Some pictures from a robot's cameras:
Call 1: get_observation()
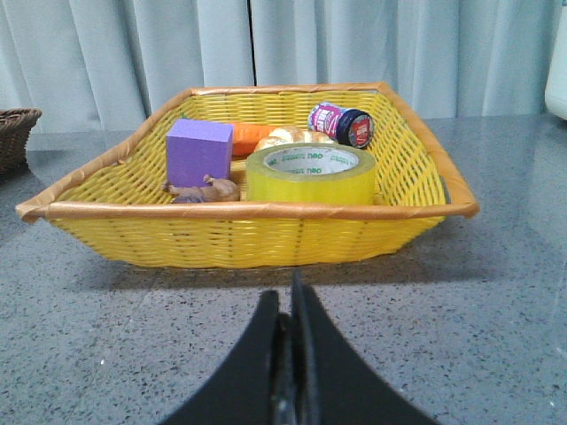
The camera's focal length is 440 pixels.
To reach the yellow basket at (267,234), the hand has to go left.
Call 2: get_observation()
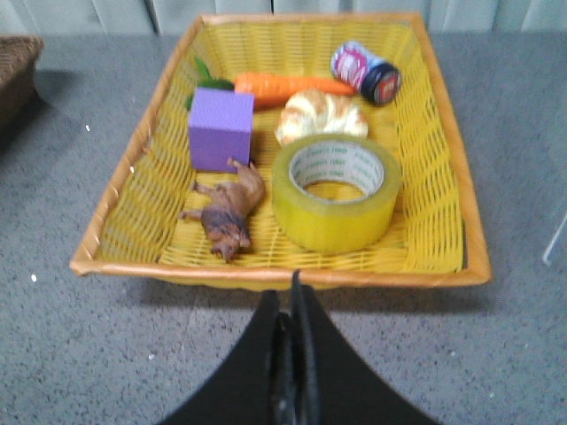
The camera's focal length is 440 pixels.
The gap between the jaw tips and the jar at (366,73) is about forty-three centimetres.
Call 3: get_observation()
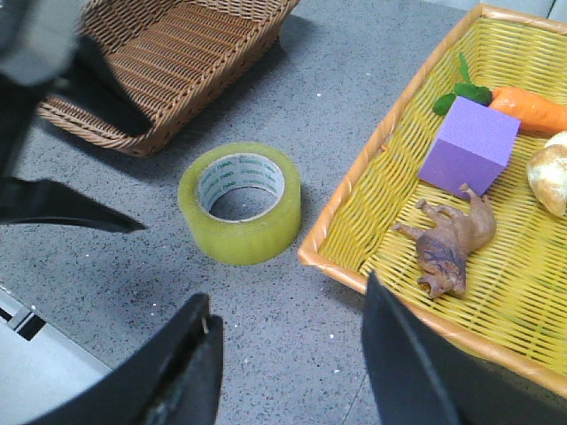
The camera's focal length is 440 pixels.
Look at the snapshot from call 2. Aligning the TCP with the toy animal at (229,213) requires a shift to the left.
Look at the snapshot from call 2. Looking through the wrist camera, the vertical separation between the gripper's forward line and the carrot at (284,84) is two centimetres up.
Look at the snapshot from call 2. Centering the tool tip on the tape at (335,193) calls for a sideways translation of five centimetres to the right.
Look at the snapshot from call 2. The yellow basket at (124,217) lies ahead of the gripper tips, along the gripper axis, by twenty-three centimetres.
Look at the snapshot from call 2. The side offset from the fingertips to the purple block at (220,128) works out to six centimetres to the left.
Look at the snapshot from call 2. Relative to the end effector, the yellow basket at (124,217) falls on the left.
